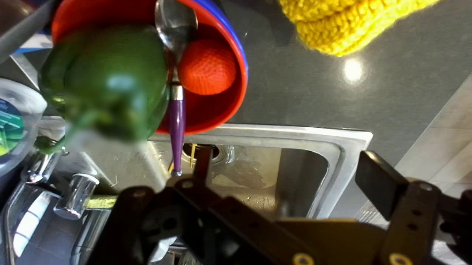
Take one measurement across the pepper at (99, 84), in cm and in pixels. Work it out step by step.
Physical size ≈ 7.4 cm
Opposite edges: (94, 28), (104, 135)
Size in the image = sqrt((104 - 94)^2 + (135 - 28)^2) = 107 px
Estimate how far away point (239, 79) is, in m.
0.21
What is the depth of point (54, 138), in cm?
39.0
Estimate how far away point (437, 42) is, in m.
0.21
